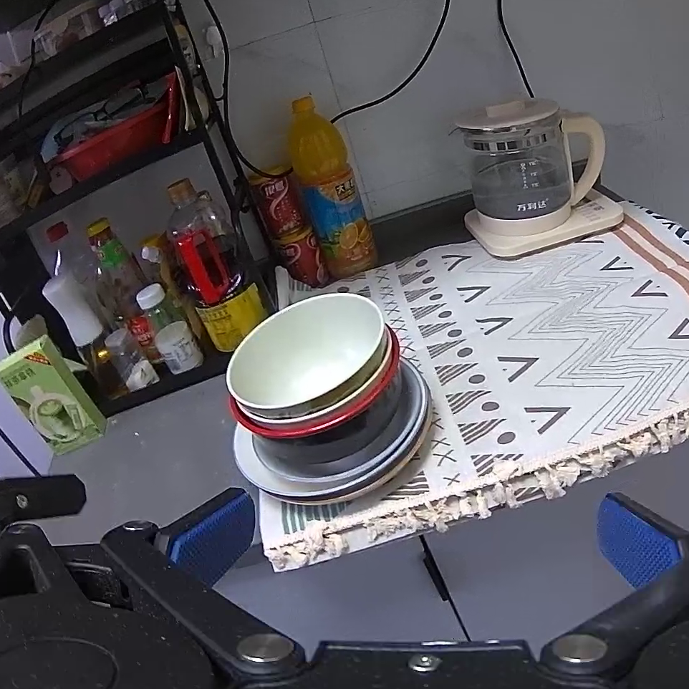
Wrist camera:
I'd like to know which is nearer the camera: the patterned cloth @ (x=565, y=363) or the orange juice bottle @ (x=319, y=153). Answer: That would be the patterned cloth.
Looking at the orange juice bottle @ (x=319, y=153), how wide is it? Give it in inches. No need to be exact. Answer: Just about 3 inches.
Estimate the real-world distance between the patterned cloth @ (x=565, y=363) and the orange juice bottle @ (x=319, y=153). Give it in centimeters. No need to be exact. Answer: Roughly 43 centimeters.
